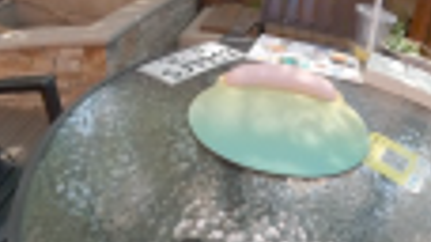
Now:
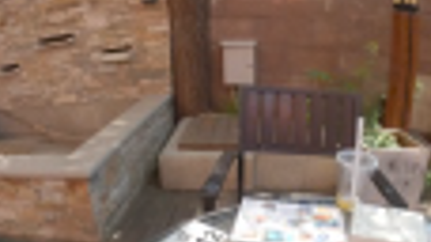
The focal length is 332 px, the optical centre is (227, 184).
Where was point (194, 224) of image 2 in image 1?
[211, 45]
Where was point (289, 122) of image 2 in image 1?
[313, 2]
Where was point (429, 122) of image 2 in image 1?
out of view
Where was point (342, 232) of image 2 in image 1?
[357, 71]
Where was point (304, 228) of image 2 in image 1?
[319, 62]
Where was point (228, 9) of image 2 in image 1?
out of view
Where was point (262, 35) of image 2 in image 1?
out of view
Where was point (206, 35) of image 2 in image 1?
out of view
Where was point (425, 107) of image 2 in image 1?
out of view
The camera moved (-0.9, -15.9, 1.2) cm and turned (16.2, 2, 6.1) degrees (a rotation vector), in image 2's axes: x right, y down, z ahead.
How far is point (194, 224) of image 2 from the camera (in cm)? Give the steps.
Same point in image 1: (211, 45)
Lens distortion: too large to triangulate
Depth ≈ 62.2 cm
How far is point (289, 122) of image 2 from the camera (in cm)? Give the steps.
Same point in image 1: (313, 2)
Lens distortion: too large to triangulate
Depth ≈ 128.6 cm
